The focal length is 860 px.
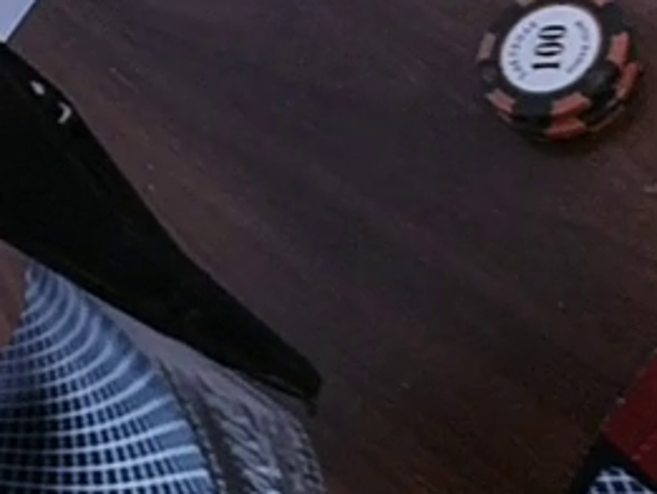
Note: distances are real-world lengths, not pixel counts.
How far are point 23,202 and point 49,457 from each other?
0.161 ft

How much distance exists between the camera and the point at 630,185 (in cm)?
18.7

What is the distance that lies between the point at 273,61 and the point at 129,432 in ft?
0.583

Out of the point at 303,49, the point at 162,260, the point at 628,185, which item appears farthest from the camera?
the point at 303,49

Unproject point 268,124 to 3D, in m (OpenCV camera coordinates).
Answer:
(-0.019, -0.038, 0.265)

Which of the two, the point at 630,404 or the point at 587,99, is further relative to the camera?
the point at 587,99

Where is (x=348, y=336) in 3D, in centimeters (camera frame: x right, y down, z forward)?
(0.5, 2.3, 21.6)

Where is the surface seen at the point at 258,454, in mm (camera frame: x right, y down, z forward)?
(-9, 26, 106)

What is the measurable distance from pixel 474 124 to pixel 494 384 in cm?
7.0

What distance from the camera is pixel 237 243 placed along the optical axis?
0.826ft

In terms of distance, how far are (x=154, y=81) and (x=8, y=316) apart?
104mm

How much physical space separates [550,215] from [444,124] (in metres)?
0.043

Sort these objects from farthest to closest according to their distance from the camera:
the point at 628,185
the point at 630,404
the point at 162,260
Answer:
the point at 628,185 → the point at 630,404 → the point at 162,260

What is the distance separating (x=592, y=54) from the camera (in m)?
0.194

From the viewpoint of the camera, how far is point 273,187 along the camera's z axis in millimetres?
252

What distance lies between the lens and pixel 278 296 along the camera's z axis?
0.235 m

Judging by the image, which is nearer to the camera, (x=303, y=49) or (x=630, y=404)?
(x=630, y=404)

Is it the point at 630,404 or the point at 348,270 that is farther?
the point at 348,270

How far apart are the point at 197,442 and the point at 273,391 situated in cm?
2.8

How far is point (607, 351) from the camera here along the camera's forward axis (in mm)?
176

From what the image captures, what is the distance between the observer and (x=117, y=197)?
11.5cm

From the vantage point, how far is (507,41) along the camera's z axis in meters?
0.210

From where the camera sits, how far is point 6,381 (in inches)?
5.96
